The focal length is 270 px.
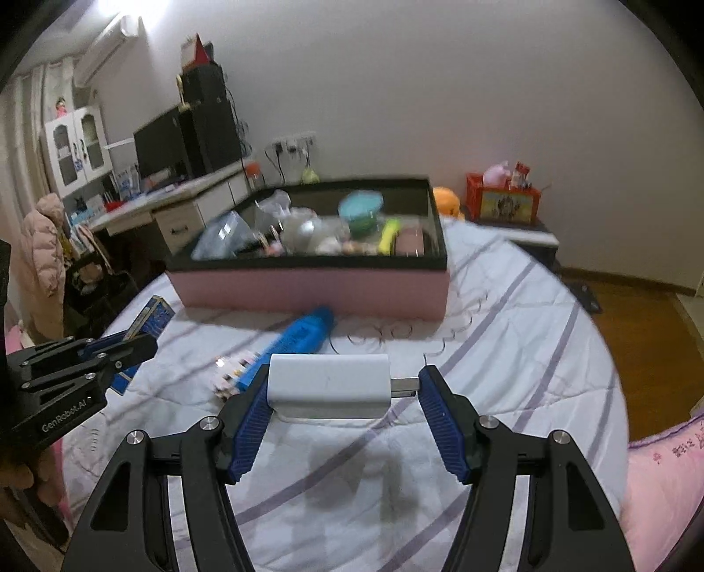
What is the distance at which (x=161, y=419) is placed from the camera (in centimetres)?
15.6

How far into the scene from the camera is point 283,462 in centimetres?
13.4

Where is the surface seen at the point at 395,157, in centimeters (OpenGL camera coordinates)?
(23.3, 68.0, -114.1)

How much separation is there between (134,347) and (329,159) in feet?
4.272

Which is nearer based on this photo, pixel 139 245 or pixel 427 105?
pixel 427 105

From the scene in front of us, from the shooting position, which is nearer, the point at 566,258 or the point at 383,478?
the point at 383,478

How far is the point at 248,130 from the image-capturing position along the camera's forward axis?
1.164m

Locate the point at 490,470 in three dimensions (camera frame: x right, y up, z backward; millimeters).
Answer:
(36, -42, -51)

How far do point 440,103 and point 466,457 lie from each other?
4.336 feet

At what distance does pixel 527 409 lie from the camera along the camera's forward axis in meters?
0.131

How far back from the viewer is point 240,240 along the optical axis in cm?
28.3

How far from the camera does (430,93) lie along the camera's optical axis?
898mm

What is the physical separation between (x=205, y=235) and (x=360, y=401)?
286 mm

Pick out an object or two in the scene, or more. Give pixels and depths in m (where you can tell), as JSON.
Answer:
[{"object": "white charger", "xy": [327, 385], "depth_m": 0.098}, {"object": "pink pillow", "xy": [665, 475]}, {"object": "red crate", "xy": [503, 197], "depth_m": 0.943}]

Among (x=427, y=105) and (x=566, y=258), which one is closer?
(x=427, y=105)

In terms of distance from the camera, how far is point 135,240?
5.841 ft

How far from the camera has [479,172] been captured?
1082mm

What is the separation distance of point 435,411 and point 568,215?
1.602 meters
